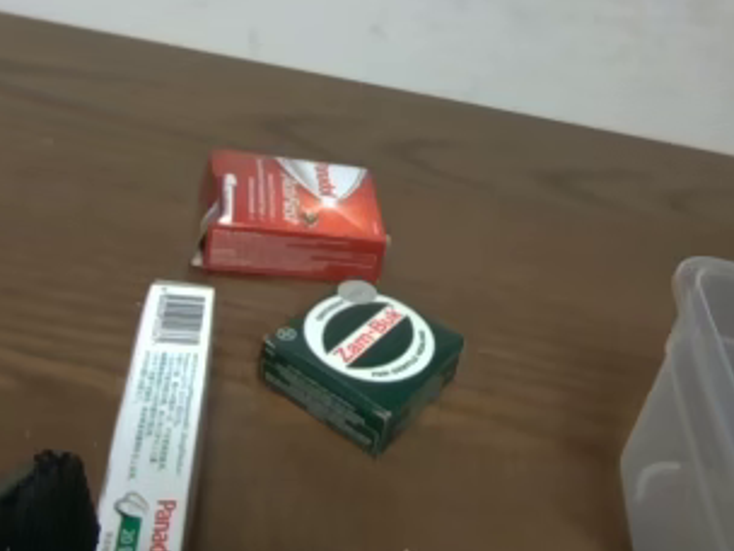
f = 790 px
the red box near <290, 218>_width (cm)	8.7
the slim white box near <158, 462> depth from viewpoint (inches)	8.9
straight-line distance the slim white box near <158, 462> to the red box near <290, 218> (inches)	6.7
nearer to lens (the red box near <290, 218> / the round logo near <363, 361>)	round logo
